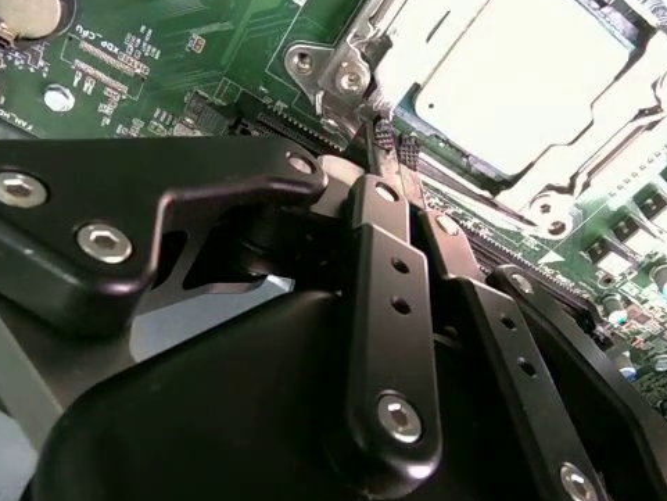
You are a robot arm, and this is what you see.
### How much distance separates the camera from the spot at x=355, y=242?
approximately 10.4 centimeters

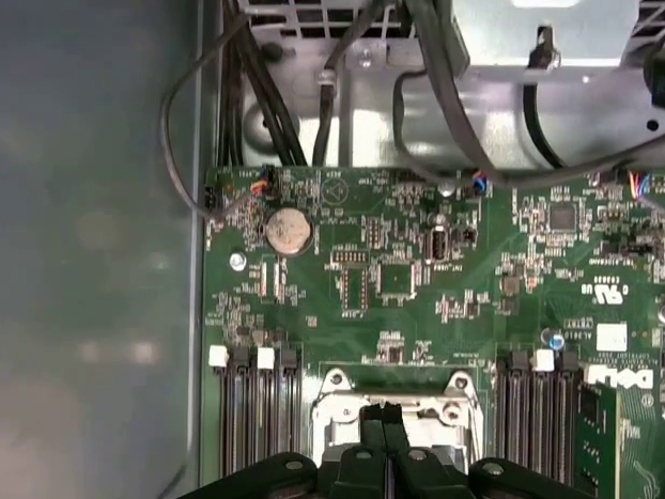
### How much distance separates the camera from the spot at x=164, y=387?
approximately 16.3 centimeters

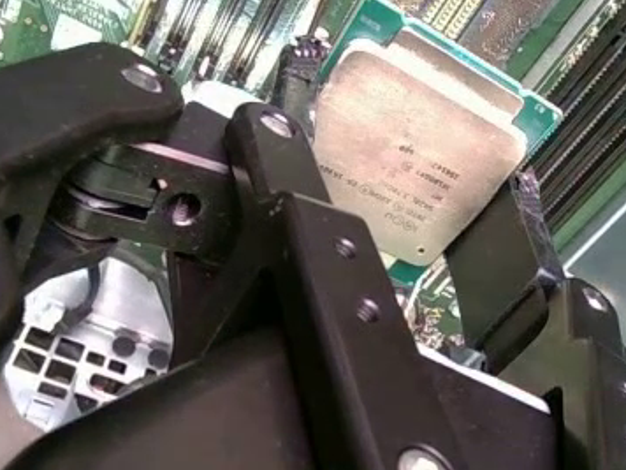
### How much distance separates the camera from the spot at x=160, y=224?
approximately 11.1 centimeters

